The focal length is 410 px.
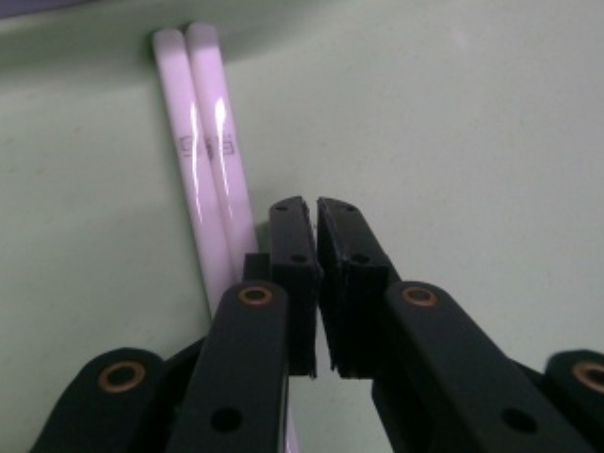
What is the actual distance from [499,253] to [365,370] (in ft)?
0.312

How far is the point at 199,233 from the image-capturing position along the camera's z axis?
0.327 ft

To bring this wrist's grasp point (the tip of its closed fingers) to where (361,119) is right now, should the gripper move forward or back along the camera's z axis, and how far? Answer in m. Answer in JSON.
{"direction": "forward", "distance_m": 0.019}

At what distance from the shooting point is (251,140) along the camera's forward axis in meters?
0.111

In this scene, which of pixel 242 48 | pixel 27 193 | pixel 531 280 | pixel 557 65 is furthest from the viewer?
pixel 557 65

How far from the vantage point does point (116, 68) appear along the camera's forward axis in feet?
0.310

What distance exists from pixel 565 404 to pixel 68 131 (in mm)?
104

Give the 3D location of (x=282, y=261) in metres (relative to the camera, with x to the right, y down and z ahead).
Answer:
(-0.004, 0.006, 0.074)

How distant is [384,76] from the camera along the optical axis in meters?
0.138

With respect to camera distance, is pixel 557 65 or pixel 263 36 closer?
pixel 263 36

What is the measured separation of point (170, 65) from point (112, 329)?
0.065 m

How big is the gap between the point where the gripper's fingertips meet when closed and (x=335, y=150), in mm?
29

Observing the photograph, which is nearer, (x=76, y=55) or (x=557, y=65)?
(x=76, y=55)

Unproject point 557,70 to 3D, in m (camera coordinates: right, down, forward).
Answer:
(0.112, -0.069, 0.188)

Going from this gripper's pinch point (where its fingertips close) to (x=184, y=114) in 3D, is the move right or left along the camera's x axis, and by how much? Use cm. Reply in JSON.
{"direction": "left", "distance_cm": 3.1}

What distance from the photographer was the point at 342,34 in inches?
5.17

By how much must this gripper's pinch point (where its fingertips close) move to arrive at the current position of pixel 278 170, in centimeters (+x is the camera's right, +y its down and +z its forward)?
(-0.8, -1.7, 0.2)

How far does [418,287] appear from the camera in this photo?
0.076 m

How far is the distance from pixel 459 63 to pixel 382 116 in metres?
0.047

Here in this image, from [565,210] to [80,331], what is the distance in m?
0.183

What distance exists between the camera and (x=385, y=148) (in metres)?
0.134

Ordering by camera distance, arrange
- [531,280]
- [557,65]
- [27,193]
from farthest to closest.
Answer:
[557,65] > [531,280] > [27,193]

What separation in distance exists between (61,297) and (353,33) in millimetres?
115

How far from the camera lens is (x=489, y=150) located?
158mm

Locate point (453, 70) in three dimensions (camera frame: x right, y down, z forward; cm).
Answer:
(5.5, -5.7, 15.5)

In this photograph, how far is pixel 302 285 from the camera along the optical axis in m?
0.075

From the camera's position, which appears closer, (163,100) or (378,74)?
(163,100)
